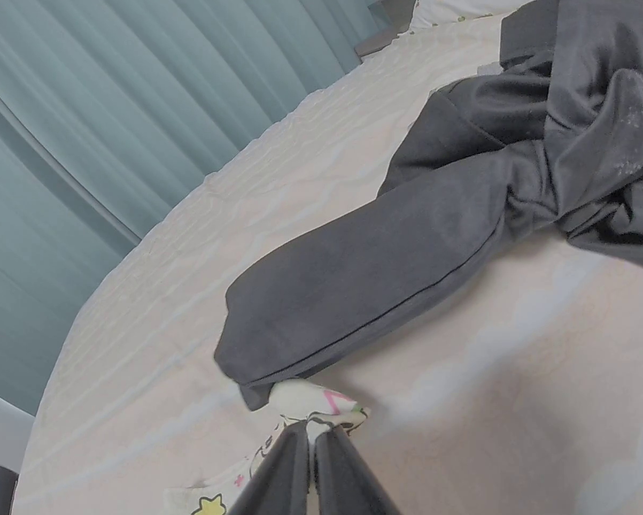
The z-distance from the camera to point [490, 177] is 9.4 cm.
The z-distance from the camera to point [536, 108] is 9.4 cm.
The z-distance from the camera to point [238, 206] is 43.5 cm.
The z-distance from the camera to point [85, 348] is 48.3 cm.
